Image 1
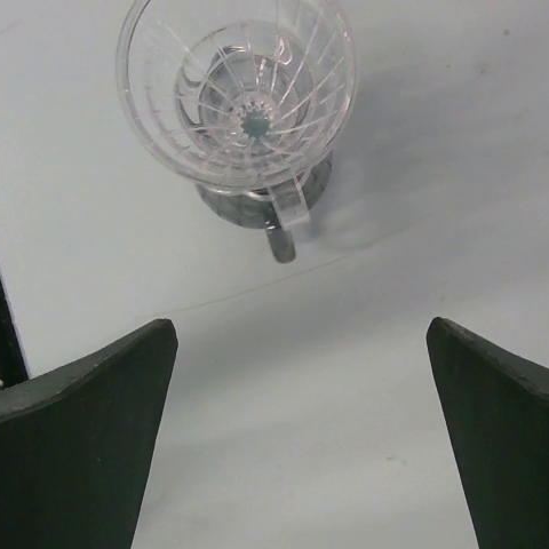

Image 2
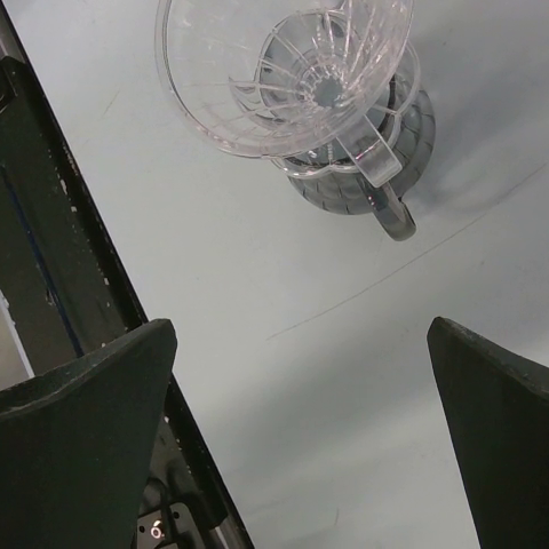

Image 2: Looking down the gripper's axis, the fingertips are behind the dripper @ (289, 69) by 15cm.
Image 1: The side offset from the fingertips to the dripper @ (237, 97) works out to 4cm left.
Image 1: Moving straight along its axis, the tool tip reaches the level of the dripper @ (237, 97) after 17cm.
